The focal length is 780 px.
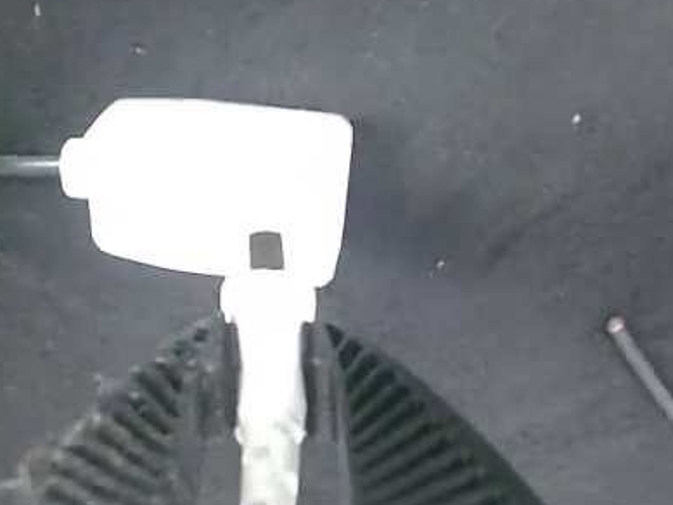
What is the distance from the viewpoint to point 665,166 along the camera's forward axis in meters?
0.158

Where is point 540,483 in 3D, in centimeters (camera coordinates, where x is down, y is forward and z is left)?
(6.0, 20.7, -5.3)

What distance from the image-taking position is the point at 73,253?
0.176 m

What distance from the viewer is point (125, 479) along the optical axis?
0.093m

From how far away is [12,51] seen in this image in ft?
0.492

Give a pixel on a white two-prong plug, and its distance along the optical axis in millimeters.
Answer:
(267, 433), 122 millimeters

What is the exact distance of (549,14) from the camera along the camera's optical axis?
14.2 centimetres

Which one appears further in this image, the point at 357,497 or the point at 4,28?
the point at 4,28

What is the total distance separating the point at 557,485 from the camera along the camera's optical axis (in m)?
0.207

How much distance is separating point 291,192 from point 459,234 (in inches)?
1.62

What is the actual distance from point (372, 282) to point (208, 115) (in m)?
0.053

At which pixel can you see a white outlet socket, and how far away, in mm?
(210, 187), 149 mm

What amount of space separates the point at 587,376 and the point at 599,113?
0.067m

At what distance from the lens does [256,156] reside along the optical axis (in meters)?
0.147

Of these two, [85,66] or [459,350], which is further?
[459,350]

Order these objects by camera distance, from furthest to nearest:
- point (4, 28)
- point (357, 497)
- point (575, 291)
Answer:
point (575, 291) > point (4, 28) > point (357, 497)

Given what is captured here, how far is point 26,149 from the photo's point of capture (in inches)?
6.39

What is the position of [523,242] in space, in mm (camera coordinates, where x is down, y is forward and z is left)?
(-2, 169, -40)

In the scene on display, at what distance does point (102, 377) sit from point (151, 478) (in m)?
0.109
